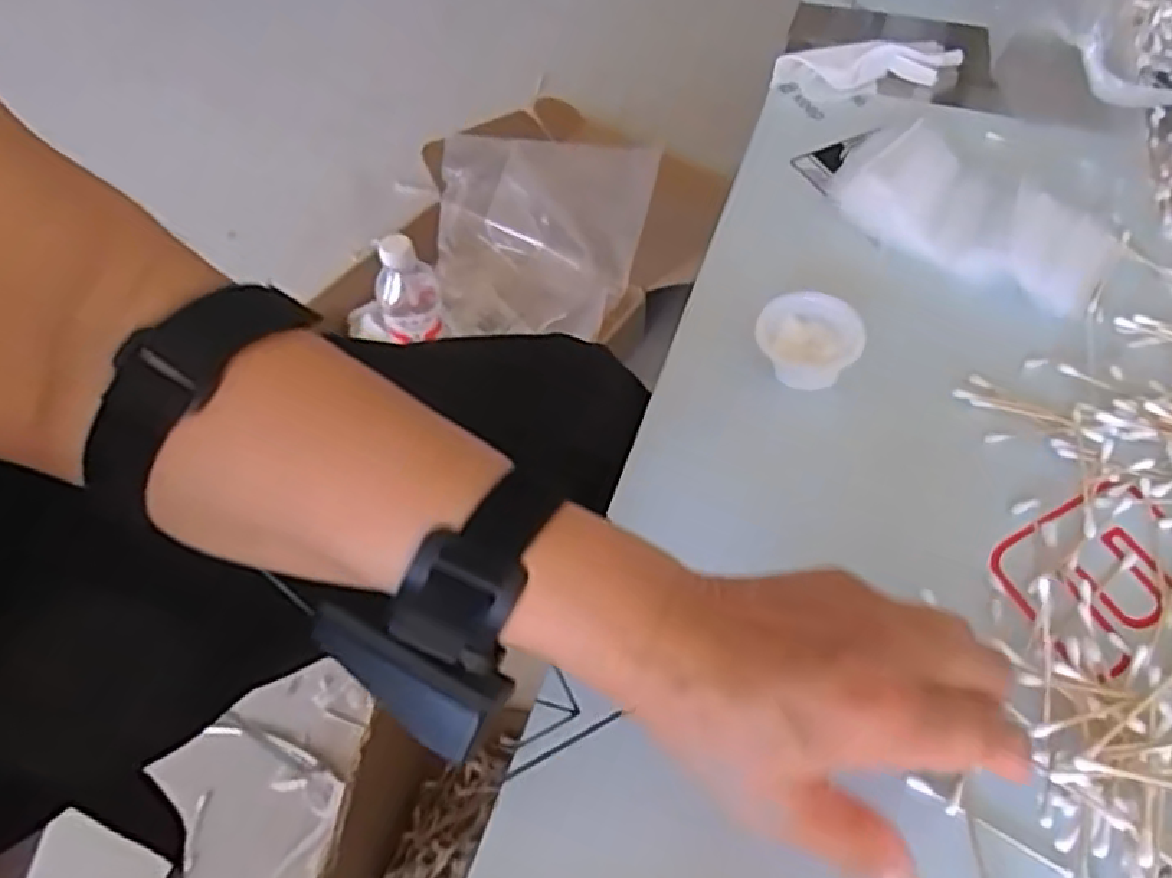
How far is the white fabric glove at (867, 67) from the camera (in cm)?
63.9
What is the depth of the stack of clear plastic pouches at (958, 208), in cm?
51.7
